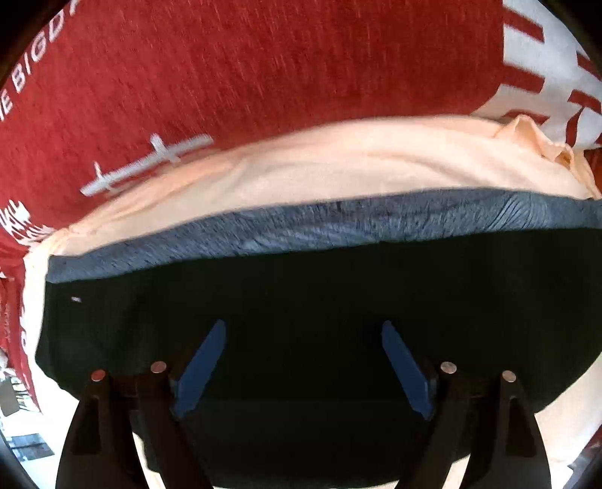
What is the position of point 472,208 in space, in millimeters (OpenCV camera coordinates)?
(131, -35, 142)

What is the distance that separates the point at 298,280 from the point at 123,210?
0.654ft

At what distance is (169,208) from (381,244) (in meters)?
0.187

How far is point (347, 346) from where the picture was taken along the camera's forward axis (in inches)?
5.29

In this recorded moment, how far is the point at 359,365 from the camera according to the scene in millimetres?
127

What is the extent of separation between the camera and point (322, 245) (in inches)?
6.17

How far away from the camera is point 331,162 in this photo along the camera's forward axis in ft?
0.559

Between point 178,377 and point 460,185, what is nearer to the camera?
point 178,377

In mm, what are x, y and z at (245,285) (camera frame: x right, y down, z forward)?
(-39, 21, 156)

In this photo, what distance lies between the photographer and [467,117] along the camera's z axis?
0.482 ft

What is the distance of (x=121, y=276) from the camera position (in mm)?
176

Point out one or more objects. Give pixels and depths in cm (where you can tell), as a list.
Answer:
- peach cloth [320,165]: 17.2 cm
- red blanket [263,63]

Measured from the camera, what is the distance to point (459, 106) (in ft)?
0.440

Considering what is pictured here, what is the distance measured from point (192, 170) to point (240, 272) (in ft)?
0.344

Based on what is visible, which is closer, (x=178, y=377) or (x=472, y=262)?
(x=178, y=377)

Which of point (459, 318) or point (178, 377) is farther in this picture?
point (459, 318)

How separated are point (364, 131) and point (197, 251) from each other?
16.0 centimetres

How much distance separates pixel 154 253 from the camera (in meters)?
0.170
